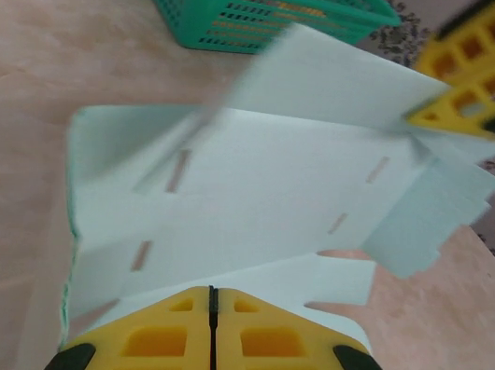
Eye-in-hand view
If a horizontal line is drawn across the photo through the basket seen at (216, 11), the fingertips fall below it.
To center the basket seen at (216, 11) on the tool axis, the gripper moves 0.001m right and 0.057m up.
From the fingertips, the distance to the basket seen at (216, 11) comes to 0.332m.
